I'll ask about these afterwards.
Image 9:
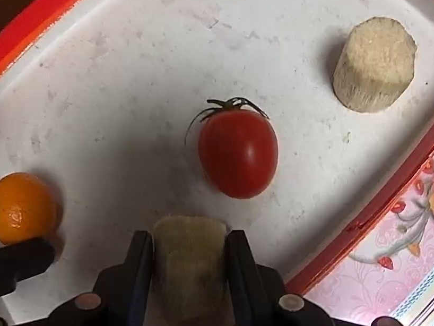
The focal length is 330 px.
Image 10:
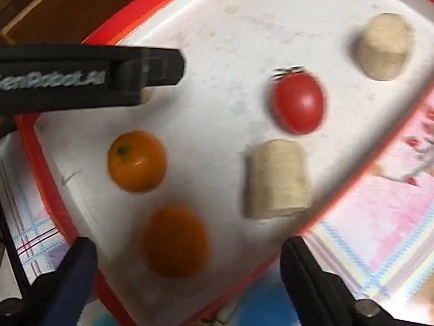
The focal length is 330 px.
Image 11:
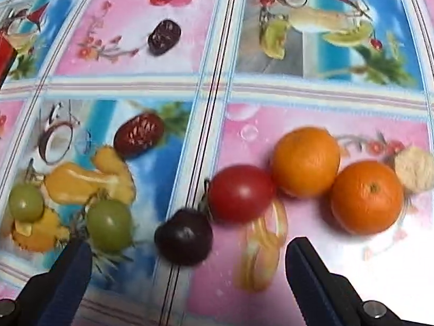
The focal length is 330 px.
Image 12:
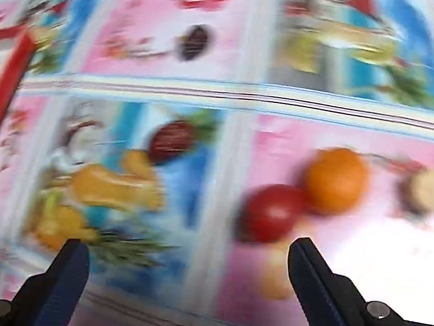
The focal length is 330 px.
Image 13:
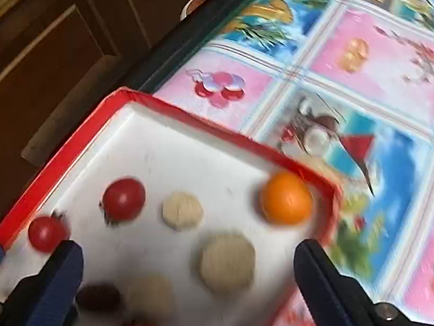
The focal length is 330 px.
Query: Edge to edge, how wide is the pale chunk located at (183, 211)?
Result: 27 mm
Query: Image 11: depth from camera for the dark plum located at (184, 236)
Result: 146 mm
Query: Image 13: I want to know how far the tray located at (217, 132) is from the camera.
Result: 229 mm
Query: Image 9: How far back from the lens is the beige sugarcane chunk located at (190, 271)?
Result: 103 mm
